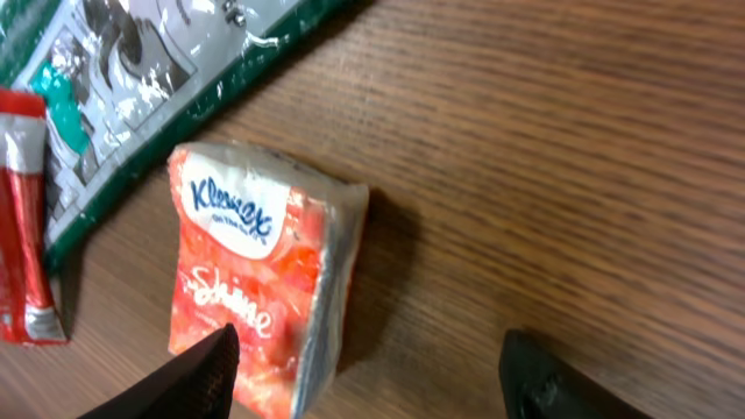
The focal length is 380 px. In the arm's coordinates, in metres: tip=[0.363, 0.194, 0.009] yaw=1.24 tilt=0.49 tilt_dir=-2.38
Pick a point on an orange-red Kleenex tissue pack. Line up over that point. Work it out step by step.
Orange-red Kleenex tissue pack: pixel (257, 279)
Spot straight below the gripper: (398, 311)
Error right in the picture ~ -0.031 m
Error up in the picture ~ 0.014 m
Picture right, in the arm's axes = (cos(yaw), sin(yaw)) = (cos(1.24), sin(1.24)) = (0.325, 0.946)
Picture up, in the arm's axes = (-sin(yaw), cos(yaw)) = (-0.946, 0.325)
Move = error right * picture right + error up * picture up = -0.031 * (0.325, 0.946) + 0.014 * (-0.946, 0.325) = (-0.023, -0.025) m
New position = tip + move = (0.363, 0.194) + (-0.023, -0.025) = (0.340, 0.169) m
Distance to move = sqrt((-0.023)**2 + (-0.025)**2) = 0.034 m
Already lined up (within 0.02 m)? 0.034 >= 0.02, so no
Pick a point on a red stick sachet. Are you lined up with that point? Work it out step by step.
Red stick sachet: pixel (21, 221)
Spot straight below the gripper: (398, 311)
Error right in the picture ~ -0.179 m
Error up in the picture ~ 0.011 m
Picture right, in the arm's axes = (cos(yaw), sin(yaw)) = (cos(1.24), sin(1.24)) = (0.325, 0.946)
Picture up, in the arm's axes = (-sin(yaw), cos(yaw)) = (-0.946, 0.325)
Move = error right * picture right + error up * picture up = -0.179 * (0.325, 0.946) + 0.011 * (-0.946, 0.325) = (-0.069, -0.166) m
New position = tip + move = (0.363, 0.194) + (-0.069, -0.166) = (0.294, 0.028) m
Distance to move = sqrt((-0.069)**2 + (-0.166)**2) = 0.180 m
Lined up (within 0.02 m)? 0.180 >= 0.02, so no
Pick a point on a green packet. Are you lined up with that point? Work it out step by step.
Green packet: pixel (141, 70)
Spot straight below the gripper: (398, 311)
Error right in the picture ~ -0.088 m
Error up in the picture ~ 0.072 m
Picture right, in the arm's axes = (cos(yaw), sin(yaw)) = (cos(1.24), sin(1.24)) = (0.325, 0.946)
Picture up, in the arm's axes = (-sin(yaw), cos(yaw)) = (-0.946, 0.325)
Move = error right * picture right + error up * picture up = -0.088 * (0.325, 0.946) + 0.072 * (-0.946, 0.325) = (-0.097, -0.060) m
New position = tip + move = (0.363, 0.194) + (-0.097, -0.060) = (0.266, 0.134) m
Distance to move = sqrt((-0.097)**2 + (-0.060)**2) = 0.114 m
Lined up (within 0.02 m)? 0.114 >= 0.02, so no
